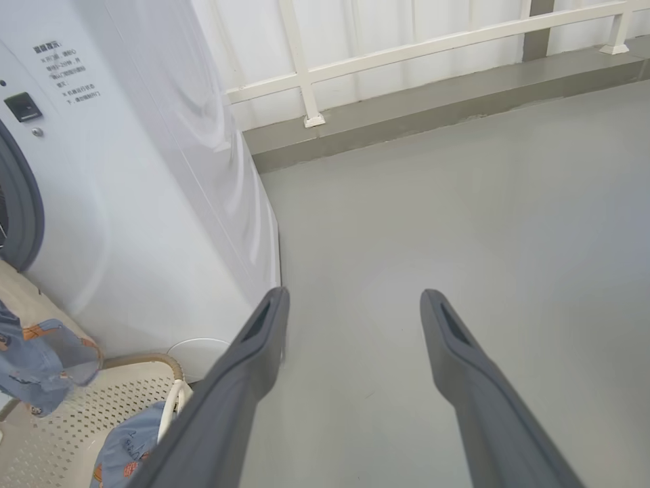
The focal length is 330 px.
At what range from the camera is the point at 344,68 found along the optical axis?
39.19 inches

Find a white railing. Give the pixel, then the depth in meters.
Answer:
(386, 58), 1.003 meters

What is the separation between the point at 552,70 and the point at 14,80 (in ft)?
4.346

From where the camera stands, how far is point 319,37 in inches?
38.17

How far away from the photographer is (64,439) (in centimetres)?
51.3

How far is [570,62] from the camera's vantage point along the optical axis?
1.036 m

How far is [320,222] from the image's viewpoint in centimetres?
82.4

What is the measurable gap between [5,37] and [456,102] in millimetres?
1031

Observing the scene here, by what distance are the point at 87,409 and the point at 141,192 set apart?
40.3 cm

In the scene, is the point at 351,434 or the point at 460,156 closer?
the point at 351,434

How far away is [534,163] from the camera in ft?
2.562

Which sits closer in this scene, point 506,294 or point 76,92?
point 76,92

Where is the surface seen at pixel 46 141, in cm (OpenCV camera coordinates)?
(-25.9, -9.5, 31.1)

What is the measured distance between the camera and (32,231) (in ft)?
1.199

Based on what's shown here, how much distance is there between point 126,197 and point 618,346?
25.34 inches

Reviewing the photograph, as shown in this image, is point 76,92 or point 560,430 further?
point 560,430

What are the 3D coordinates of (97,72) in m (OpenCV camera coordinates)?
(-0.183, -0.138, 0.268)

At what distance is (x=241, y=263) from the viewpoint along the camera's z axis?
0.468 metres
